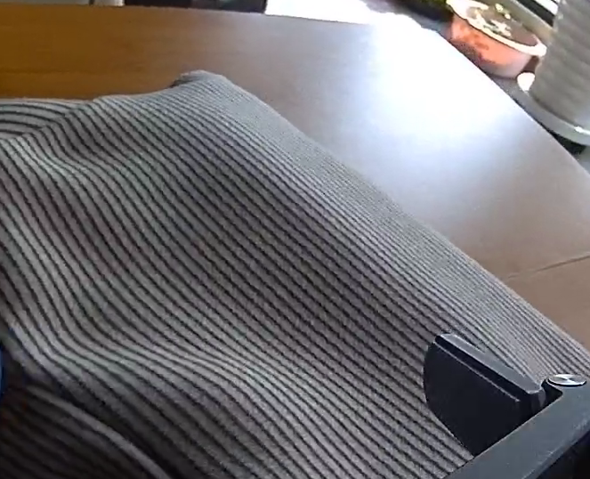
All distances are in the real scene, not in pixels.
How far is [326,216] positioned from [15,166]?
0.100 metres

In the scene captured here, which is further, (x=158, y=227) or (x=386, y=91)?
(x=386, y=91)

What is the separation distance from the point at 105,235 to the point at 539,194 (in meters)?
0.294

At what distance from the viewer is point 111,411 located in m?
0.146

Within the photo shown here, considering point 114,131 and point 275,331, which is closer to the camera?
point 275,331

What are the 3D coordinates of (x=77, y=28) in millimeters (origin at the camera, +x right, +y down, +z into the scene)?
(-127, -124, 365)

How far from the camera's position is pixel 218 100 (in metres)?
0.255

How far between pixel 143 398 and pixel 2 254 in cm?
6.5

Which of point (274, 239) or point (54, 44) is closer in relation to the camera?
point (274, 239)

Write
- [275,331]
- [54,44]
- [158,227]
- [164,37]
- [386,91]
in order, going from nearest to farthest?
[275,331]
[158,227]
[54,44]
[164,37]
[386,91]

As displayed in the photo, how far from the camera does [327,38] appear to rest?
1.539 ft

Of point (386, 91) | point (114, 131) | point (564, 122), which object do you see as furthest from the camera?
point (564, 122)

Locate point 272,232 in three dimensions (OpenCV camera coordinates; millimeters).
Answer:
(-7, -2, 207)

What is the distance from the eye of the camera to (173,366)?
0.516ft

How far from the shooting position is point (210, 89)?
27.2 cm

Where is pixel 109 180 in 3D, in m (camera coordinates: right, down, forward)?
(-0.061, -0.019, 0.211)

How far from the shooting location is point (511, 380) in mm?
114

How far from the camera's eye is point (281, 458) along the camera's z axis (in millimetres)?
143

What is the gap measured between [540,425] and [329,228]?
0.125 metres

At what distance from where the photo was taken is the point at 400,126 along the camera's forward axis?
0.400m

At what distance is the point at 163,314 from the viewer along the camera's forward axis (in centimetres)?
18.2

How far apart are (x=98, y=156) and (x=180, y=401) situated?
0.353ft

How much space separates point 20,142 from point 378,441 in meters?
0.147
